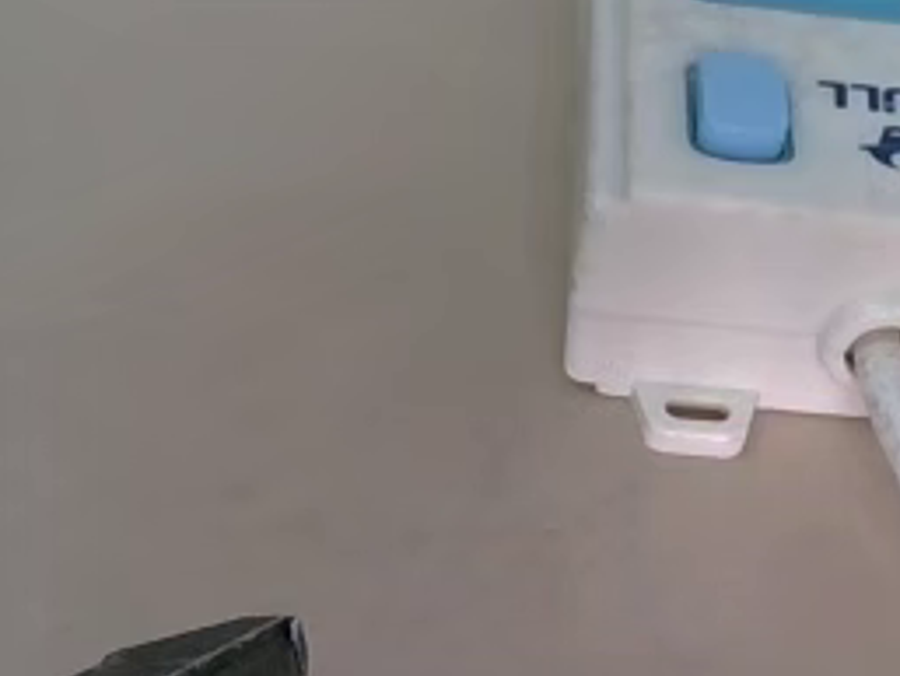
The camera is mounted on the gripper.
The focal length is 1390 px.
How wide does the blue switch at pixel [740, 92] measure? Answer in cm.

roughly 1.3 cm

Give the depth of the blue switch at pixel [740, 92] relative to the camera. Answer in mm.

roughly 178 mm

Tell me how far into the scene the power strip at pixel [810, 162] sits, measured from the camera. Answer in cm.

roughly 17.7 cm

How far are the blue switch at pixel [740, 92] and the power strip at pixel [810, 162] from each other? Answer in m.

roughly 0.013 m

